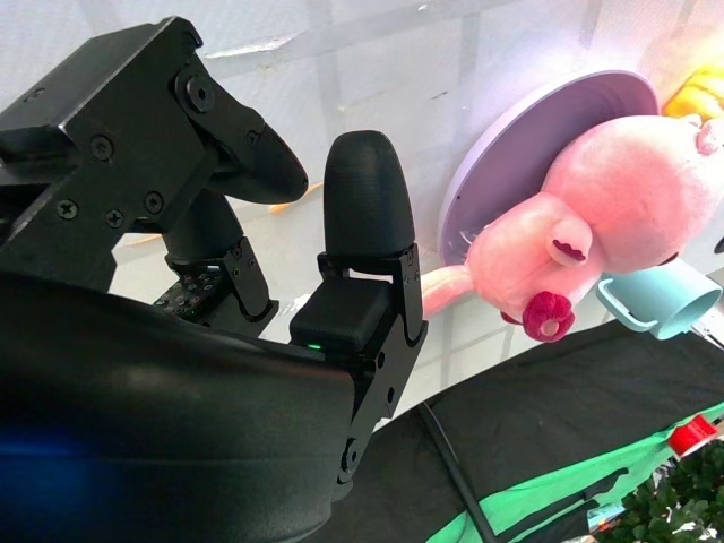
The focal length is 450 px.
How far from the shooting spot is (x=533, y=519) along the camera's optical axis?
0.917 metres

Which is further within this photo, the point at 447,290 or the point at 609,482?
the point at 609,482

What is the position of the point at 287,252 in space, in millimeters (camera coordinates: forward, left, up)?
(305, 53, 15)

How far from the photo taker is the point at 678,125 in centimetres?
27.3

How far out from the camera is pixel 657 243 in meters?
0.281

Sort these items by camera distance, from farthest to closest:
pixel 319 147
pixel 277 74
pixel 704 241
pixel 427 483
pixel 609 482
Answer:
pixel 609 482, pixel 427 483, pixel 704 241, pixel 319 147, pixel 277 74

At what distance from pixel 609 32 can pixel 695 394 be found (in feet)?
2.669

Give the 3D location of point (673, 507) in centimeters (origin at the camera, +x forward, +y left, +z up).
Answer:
(271.2, -189.8, -143.2)

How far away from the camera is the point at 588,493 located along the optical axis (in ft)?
3.171

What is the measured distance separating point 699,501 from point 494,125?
11.084ft

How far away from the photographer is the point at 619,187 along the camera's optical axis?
0.277 metres

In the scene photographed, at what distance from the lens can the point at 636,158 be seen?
0.887 feet

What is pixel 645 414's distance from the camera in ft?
2.715

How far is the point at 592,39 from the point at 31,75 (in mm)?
323

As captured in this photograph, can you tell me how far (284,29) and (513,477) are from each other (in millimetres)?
781

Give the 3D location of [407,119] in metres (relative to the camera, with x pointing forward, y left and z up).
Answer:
(0.276, -0.026, 0.096)

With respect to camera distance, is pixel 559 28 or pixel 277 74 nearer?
pixel 277 74

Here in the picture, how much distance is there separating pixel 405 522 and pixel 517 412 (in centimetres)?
28.5

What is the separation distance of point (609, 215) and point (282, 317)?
0.238 m

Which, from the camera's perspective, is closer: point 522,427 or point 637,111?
point 637,111

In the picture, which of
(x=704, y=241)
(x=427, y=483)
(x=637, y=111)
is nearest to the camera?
(x=637, y=111)

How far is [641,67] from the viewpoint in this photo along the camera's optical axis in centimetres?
33.8

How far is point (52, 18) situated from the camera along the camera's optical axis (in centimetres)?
17.1
